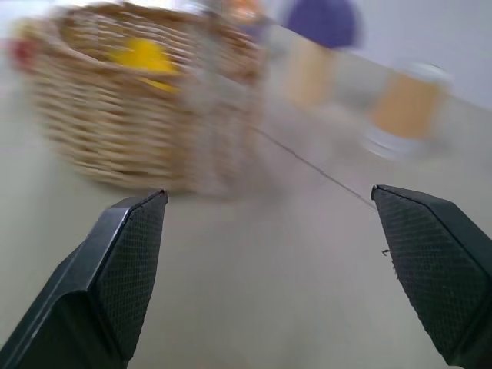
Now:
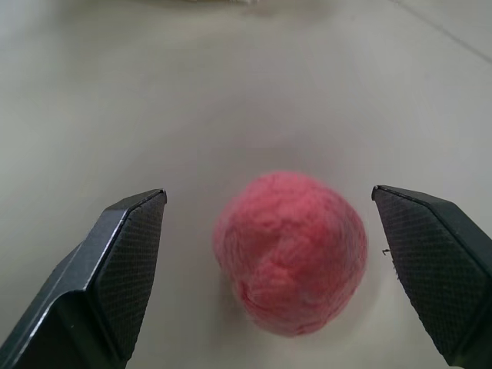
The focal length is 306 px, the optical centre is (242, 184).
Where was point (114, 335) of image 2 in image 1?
on the gripper
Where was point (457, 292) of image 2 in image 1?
on the gripper
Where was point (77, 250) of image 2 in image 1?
on the gripper
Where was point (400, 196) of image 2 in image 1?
on the gripper
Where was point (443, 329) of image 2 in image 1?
on the gripper
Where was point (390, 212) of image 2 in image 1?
on the gripper
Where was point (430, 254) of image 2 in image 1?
on the gripper
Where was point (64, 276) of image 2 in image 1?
on the gripper
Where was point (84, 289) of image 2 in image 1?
on the gripper
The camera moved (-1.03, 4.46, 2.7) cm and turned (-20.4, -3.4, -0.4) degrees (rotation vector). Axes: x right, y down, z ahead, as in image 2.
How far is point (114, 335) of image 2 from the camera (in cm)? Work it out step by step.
Same point in image 1: it moves with the camera, so can't triangulate
Depth ≈ 6.3 cm
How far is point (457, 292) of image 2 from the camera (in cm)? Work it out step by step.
Same point in image 1: it moves with the camera, so can't triangulate
Depth ≈ 6.3 cm
